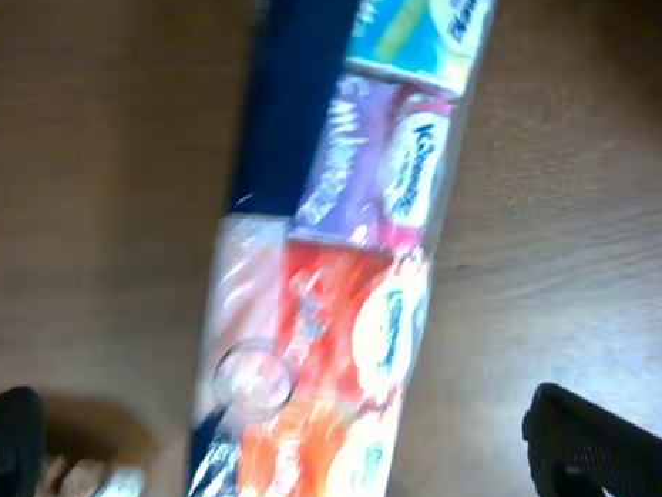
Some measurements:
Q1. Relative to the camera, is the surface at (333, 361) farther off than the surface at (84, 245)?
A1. no

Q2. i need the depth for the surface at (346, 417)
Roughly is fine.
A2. 16 cm

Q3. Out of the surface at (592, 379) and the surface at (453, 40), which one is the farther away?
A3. the surface at (592, 379)

